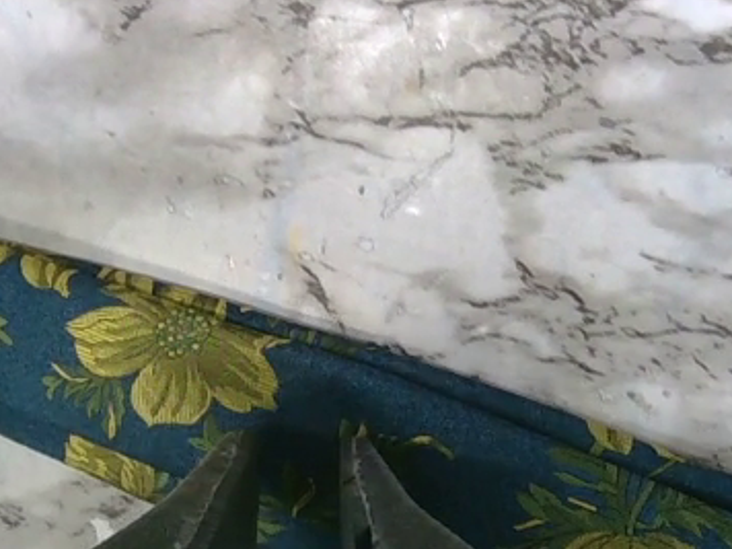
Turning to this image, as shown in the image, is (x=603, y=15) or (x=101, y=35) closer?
(x=603, y=15)

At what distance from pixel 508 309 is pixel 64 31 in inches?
4.08

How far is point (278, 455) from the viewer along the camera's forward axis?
15.1 cm

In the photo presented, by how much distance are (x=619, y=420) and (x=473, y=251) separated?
0.04 m

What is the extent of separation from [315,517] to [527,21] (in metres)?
0.10

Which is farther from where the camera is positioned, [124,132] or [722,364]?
[124,132]

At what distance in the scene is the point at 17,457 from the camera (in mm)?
181

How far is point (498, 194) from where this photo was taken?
0.14 m

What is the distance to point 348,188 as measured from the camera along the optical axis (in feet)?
0.49

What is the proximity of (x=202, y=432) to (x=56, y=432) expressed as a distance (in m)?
0.04

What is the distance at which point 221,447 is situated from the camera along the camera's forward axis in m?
0.14

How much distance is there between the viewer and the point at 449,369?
14.6 cm

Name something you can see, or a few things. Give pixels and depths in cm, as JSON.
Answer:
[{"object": "strip", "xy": [159, 358], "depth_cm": 15.5}]

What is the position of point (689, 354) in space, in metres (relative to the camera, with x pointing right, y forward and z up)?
(0.052, 0.132, -0.013)

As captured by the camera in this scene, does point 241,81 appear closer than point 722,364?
No

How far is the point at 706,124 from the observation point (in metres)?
0.13

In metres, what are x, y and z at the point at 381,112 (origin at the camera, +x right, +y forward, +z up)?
(0.003, 0.145, 0.028)

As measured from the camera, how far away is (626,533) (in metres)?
0.13
